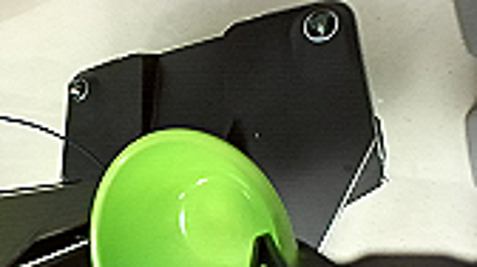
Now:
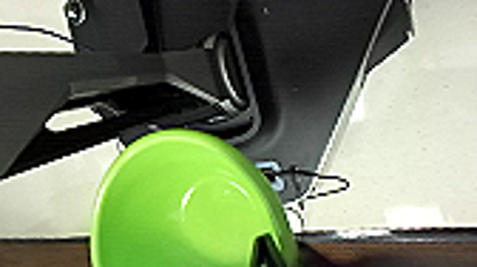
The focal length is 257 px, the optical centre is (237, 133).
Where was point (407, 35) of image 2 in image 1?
[381, 181]
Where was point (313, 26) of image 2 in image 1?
[298, 160]
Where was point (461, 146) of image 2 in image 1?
out of view
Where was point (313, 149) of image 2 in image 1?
out of view
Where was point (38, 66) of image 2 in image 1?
[8, 213]
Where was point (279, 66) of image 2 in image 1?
hidden
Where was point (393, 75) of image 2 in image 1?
[368, 202]
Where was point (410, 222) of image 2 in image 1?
out of view
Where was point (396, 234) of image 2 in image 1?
out of view
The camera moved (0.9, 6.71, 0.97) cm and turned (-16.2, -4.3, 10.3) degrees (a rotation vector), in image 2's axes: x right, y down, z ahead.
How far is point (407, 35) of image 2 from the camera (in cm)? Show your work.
Match in image 1: (381, 181)
Lens distortion: small
Without the rotation = (381, 181) rotated by (16.2, 4.3, -10.3) degrees = (408, 79)
Disparity in y = 79 − 35 = 44 px
Pixels from centre = 79 − 133 = -54 px
Depth = (focal length × move down − pixels from centre × move ahead) / disparity = (257 × 6.71 − (-54) × 0.97) / 44 = (1724.47 − (-52.38)) / 44 = 1776.85 / 44 = 40.4 cm
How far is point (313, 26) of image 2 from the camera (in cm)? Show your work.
Match in image 1: (298, 160)
Lens distortion: small
Without the rotation = (298, 160) rotated by (16.2, 4.3, -10.3) degrees = (317, 73)
Disparity in y = 73 − 26 = 47 px
Pixels from centre = 73 − 133 = -60 px
Depth = (focal length × move down − pixels from centre × move ahead) / disparity = (257 × 6.71 − (-60) × 0.97) / 47 = (1724.47 − (-58.2)) / 47 = 1782.67 / 47 = 37.9 cm
